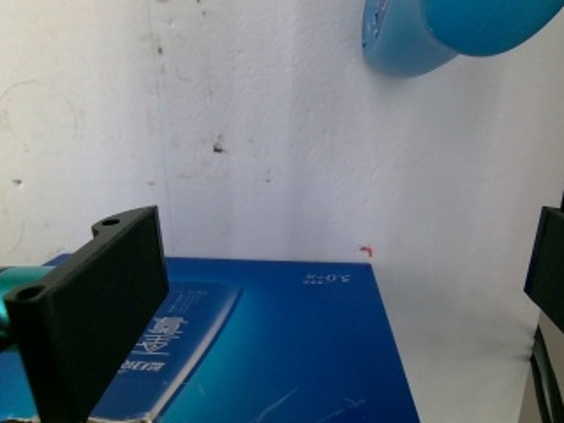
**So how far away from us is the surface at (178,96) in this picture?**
274 millimeters

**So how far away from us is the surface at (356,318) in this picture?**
220 millimeters

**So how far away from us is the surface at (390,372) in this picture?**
175 millimeters

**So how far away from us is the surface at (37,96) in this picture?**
283 millimeters

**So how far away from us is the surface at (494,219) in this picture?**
279 millimeters

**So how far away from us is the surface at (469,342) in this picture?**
310 millimeters

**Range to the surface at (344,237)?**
292 millimeters

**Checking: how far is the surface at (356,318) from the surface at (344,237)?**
84 millimeters

